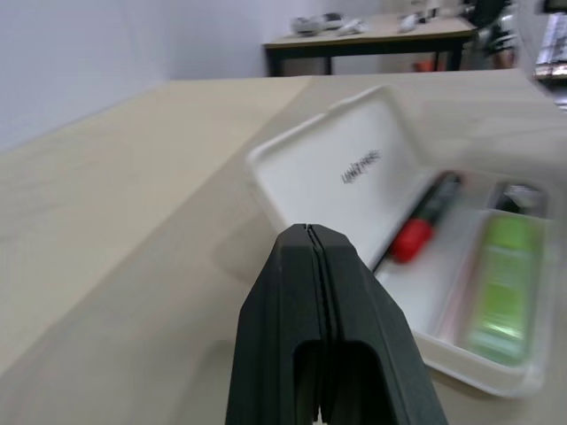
What's the depth of the surface at (380,294) in this frame? Roughly is fine. Spell it out.
seven centimetres
What's the depth of the open pencil case at (373,176) in this frame? Roughly is fine. Spell it out.
twenty-five centimetres
What's the depth of the surface at (544,389) in this frame? Roughly is fine. Spell it out.
fourteen centimetres
What's the depth of the surface at (193,285) in this frame? Roughly is fine. Spell it out.
twenty-three centimetres
What's the depth of the surface at (217,276) in this frame? Roughly is fine. Spell it out.
twenty-three centimetres
What's the depth of the surface at (555,333) in this frame? Roughly is fine. Spell it out.
sixteen centimetres
